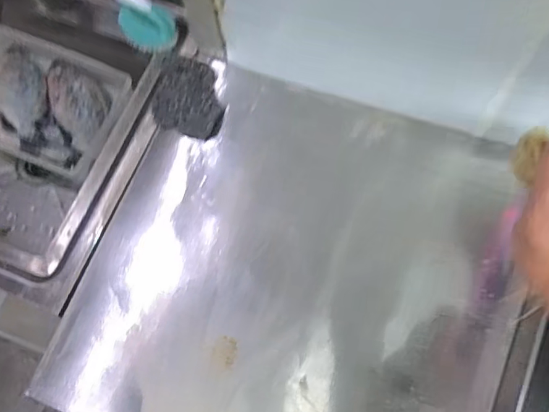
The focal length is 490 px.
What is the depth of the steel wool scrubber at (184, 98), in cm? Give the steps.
Opposite edges: (204, 62), (181, 134)
True span ~ 12.0 cm
Span in the image = sqrt((204 - 181)**2 + (134 - 62)**2) = 76 px
Distance from the camera = focal length * true span / span in the image = 490 * 12.0 / 76 = 77.4 cm
